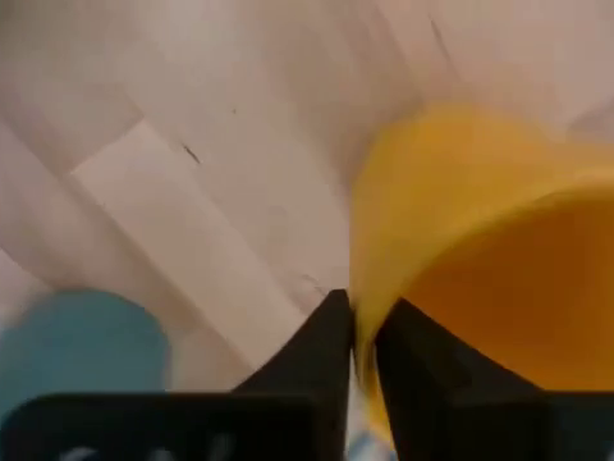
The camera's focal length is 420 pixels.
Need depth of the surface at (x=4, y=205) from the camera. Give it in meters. 0.171 m
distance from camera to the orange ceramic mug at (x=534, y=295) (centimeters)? 13.9 cm
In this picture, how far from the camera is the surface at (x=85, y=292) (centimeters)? 19.2 cm
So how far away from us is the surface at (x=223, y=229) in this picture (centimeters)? 17.8 cm
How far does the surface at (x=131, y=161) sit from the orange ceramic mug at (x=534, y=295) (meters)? 0.155 m
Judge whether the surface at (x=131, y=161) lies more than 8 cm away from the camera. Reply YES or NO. YES
